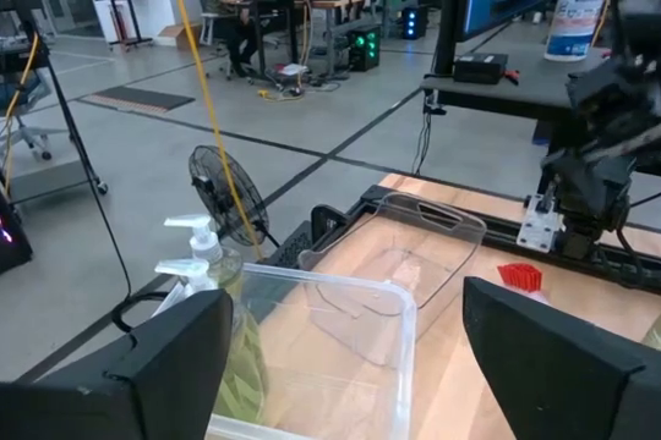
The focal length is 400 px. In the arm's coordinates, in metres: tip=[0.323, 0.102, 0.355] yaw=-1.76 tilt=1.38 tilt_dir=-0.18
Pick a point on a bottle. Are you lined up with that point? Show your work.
Bottle: at (223, 257)
Going straight down, the gripper lands: below the image
Gap right in the image ≈ -0.094 m
Gap up in the image ≈ 0.221 m
Image right, in the arm's axes = (cos(yaw), sin(yaw)) = (cos(-1.76), sin(-1.76)) = (-0.188, -0.982)
Image up, in the arm's axes = (-sin(yaw), cos(yaw)) = (0.982, -0.188)
Move = gap right * image right + gap up * image up = -0.094 * (-0.188, -0.982) + 0.221 * (0.982, -0.188) = (0.235, 0.051) m
New position = tip + move = (0.323, 0.102) + (0.235, 0.051) = (0.558, 0.153) m
Length of the move = sqrt(0.235^2 + 0.051^2) = 0.240 m
Lined up (within 0.02 m)? 0.240 >= 0.02, so no
